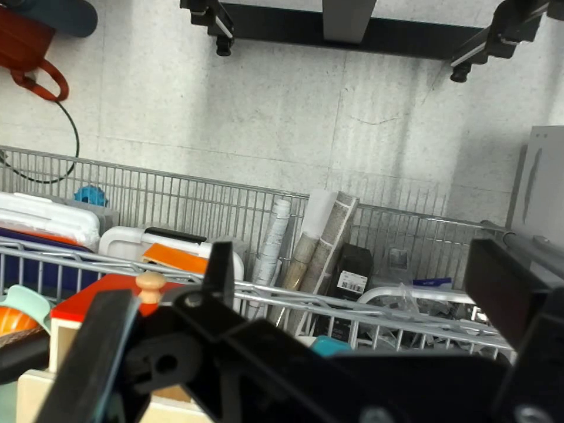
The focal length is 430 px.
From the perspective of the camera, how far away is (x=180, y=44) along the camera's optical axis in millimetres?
1058

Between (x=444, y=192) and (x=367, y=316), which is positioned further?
(x=444, y=192)

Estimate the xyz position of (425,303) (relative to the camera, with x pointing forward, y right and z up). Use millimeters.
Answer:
(852, 281, -181)

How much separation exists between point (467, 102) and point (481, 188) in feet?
0.682

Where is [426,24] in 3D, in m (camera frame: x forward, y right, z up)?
(0.906, 0.301, 0.390)

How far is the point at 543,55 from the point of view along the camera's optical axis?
3.221 ft

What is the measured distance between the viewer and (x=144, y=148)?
1.117 meters

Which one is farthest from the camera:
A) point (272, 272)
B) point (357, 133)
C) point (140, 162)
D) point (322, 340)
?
point (140, 162)

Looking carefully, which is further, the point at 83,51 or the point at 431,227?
the point at 83,51

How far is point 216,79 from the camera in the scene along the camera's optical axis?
106.4cm

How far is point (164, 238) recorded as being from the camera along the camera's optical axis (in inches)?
32.11

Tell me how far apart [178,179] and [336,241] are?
1.342 feet

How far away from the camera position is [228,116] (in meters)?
1.077

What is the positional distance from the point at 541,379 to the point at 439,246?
975mm

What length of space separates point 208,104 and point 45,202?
1.451ft

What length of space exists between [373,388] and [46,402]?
0.195 feet

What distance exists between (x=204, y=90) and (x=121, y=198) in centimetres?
34.5

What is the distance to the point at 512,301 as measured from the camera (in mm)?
132

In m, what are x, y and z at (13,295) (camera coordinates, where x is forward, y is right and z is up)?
(0.356, -0.223, -0.070)

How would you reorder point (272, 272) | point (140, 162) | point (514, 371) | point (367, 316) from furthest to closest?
1. point (140, 162)
2. point (272, 272)
3. point (367, 316)
4. point (514, 371)

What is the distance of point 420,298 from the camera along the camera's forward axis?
2.774 feet

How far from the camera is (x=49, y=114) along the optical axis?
113.0 centimetres

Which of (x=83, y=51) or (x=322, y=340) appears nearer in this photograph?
(x=322, y=340)
